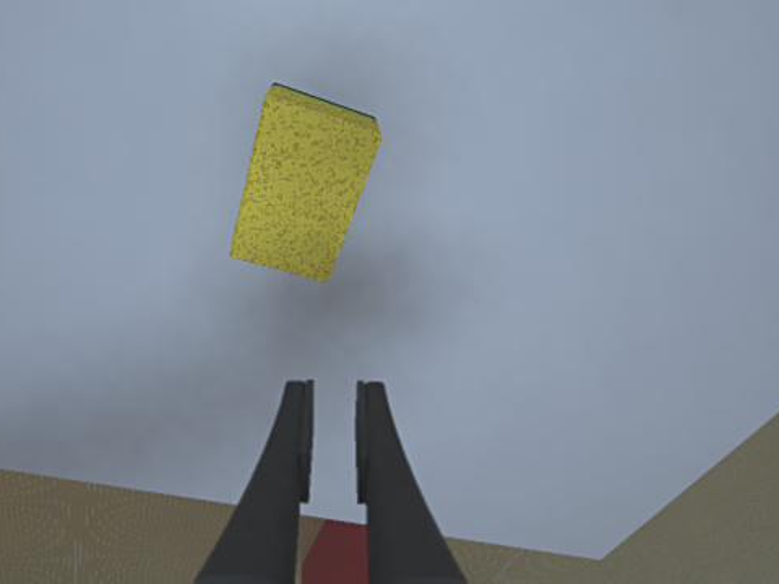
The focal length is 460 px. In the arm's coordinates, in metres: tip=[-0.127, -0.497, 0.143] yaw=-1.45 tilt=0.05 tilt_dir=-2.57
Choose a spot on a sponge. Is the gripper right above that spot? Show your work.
Sponge: at (302, 182)
Spot straight below the gripper: (332, 173)
Error right in the picture ≈ -0.019 m
Error up in the picture ≈ -0.006 m
Picture right, in the arm's axes = (cos(yaw), sin(yaw)) = (cos(-1.45), sin(-1.45)) = (0.121, -0.993)
Picture up, in the arm's axes = (-sin(yaw), cos(yaw)) = (0.993, 0.121)
Move = error right × picture right + error up × picture up = -0.019 × (0.121, -0.993) + (-0.006) × (0.993, 0.121) = (-0.008, 0.018) m
Goal = tip + move = (-0.127, -0.497) + (-0.008, 0.018) = (-0.135, -0.479) m
Length of the move = √((-0.008)² + 0.018²) = 0.01970 m
Lined up (within 0.02 m)? 0.01970 < 0.02, so yes
